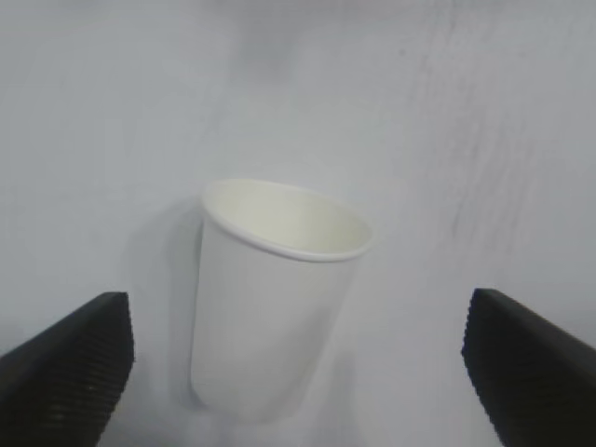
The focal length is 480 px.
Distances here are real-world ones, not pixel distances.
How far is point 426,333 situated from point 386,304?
2.3cm

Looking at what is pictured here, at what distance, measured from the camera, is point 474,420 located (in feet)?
0.747

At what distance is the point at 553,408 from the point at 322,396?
0.154m

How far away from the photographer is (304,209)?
215 mm

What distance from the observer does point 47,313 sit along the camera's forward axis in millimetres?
224

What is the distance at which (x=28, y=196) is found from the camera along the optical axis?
21.7 centimetres

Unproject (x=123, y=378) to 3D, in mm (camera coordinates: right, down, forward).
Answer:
(-44, 41, 118)

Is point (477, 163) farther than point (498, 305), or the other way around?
point (477, 163)

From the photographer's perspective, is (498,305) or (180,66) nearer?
(498,305)

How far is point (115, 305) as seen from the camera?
112 mm

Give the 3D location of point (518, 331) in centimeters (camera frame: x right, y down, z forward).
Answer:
(4.4, 2.5, 9.9)

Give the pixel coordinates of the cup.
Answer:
[271,298]

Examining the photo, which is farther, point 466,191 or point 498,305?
point 466,191

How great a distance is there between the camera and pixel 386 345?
0.735ft

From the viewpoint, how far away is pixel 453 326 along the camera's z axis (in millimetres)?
222

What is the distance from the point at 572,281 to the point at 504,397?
0.137 metres

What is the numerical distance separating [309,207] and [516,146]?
0.094 meters

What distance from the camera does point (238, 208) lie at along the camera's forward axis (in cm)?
21.4
